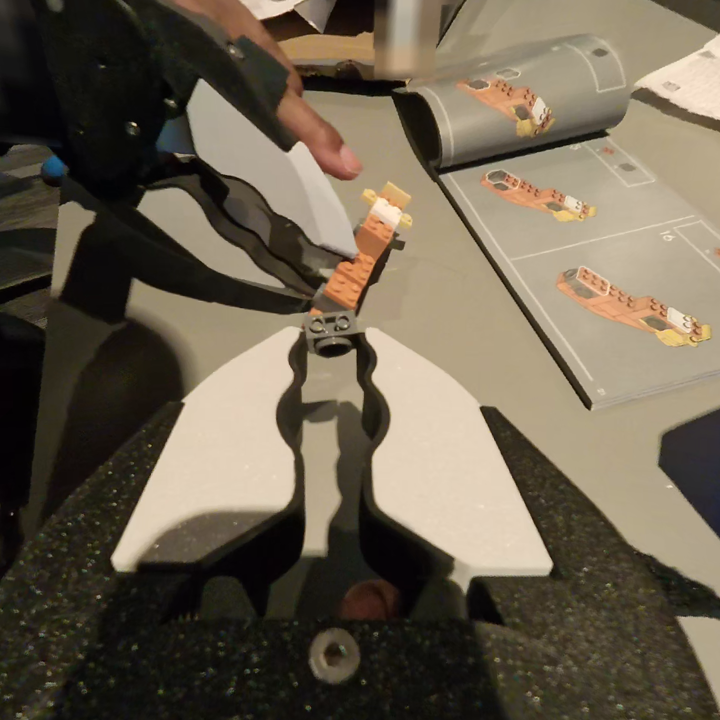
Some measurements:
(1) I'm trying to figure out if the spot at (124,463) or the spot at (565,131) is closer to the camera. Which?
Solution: the spot at (124,463)
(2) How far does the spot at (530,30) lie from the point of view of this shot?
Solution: ~0.416m
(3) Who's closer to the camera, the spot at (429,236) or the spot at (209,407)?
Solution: the spot at (209,407)
